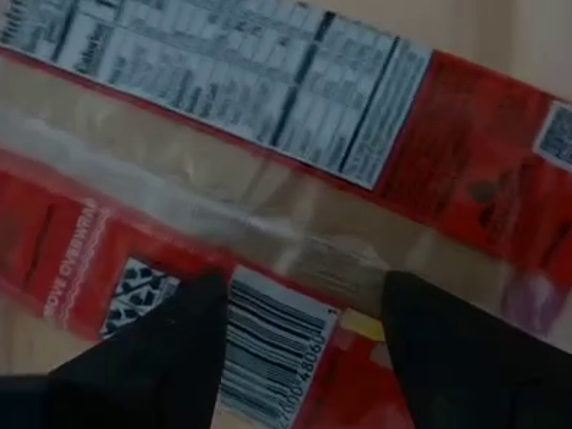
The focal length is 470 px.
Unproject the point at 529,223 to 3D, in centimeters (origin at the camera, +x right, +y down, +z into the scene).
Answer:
(5.4, 0.2, 10.5)

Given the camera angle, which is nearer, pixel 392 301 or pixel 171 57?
pixel 392 301

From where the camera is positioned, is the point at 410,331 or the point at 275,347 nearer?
the point at 410,331

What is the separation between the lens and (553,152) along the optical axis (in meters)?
0.103

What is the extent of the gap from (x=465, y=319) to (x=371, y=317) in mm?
32

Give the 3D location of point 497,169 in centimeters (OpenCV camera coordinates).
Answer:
(4.7, -1.0, 10.4)

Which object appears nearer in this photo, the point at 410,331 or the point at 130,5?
the point at 410,331

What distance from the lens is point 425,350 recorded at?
8.5cm

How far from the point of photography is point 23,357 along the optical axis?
133 millimetres

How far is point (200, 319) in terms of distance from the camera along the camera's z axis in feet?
0.255

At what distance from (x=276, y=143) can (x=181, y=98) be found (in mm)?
28

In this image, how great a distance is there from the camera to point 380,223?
11.0 cm

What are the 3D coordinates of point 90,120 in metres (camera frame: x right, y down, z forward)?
(-0.053, -0.025, 0.123)

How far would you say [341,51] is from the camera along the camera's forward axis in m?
0.114

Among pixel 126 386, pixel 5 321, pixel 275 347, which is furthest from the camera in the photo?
pixel 5 321

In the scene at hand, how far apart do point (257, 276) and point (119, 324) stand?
39 millimetres

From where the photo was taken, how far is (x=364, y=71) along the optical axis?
4.47 inches

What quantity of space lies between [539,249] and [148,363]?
8.7 centimetres

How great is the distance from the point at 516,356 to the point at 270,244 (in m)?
0.062

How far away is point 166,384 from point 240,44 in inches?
3.42

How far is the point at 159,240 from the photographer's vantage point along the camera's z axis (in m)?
0.120

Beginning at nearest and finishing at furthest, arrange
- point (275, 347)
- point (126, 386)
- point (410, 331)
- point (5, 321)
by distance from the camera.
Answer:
1. point (126, 386)
2. point (410, 331)
3. point (275, 347)
4. point (5, 321)

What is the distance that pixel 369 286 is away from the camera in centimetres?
11.0
